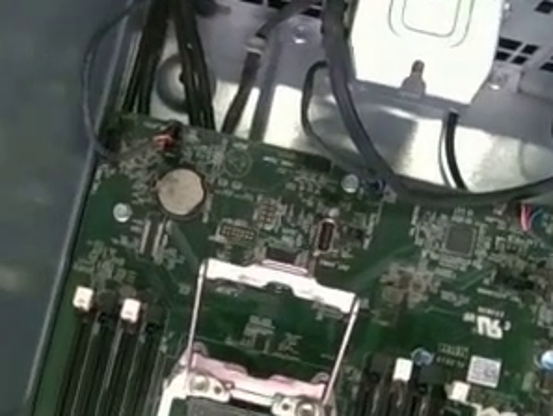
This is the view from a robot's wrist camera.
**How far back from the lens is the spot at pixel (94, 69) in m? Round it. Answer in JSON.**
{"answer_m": 0.30}

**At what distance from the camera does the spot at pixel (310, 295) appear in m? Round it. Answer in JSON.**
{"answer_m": 0.32}

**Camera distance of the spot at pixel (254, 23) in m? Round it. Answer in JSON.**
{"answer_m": 0.35}

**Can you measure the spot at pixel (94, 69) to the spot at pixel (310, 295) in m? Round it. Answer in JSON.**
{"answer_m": 0.13}

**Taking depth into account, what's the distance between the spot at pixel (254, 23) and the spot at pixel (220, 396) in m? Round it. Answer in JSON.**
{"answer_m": 0.17}

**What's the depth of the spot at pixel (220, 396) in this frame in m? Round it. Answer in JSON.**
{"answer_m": 0.31}

